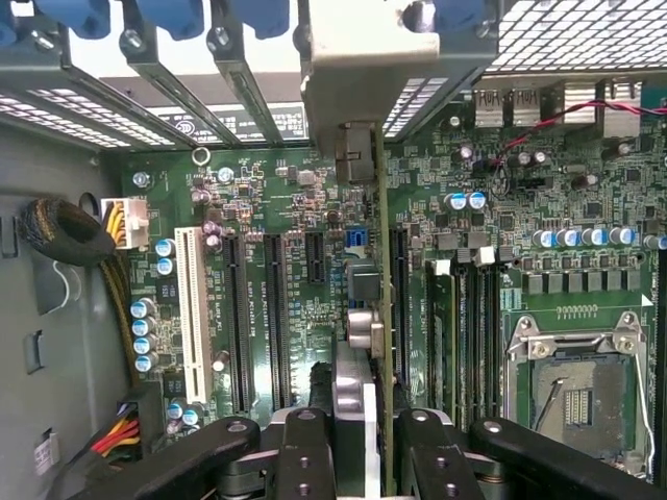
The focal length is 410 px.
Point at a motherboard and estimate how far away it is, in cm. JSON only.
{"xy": [524, 255], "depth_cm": 21.1}
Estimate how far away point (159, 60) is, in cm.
9.8
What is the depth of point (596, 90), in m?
0.178
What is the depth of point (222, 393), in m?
0.210
